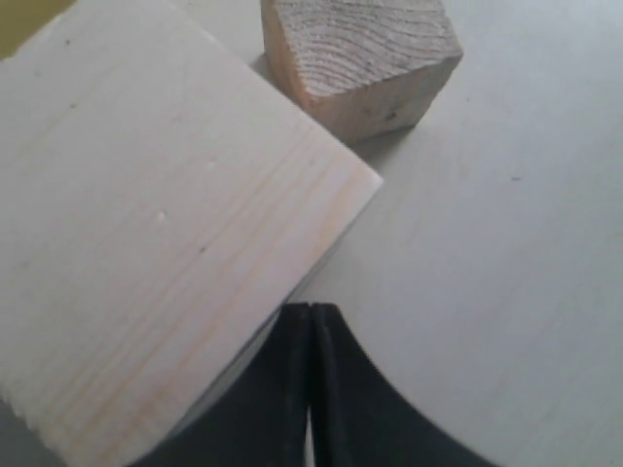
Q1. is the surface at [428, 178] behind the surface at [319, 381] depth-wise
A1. yes

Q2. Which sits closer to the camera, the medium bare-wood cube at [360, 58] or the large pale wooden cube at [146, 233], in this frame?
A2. the large pale wooden cube

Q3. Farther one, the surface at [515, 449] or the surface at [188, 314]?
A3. the surface at [515, 449]

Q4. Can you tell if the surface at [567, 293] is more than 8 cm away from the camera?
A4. yes

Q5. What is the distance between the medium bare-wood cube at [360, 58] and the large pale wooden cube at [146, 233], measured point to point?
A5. about 8.1 cm

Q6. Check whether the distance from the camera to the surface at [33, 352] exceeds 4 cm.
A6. yes

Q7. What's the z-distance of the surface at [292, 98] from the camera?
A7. about 16.0 cm

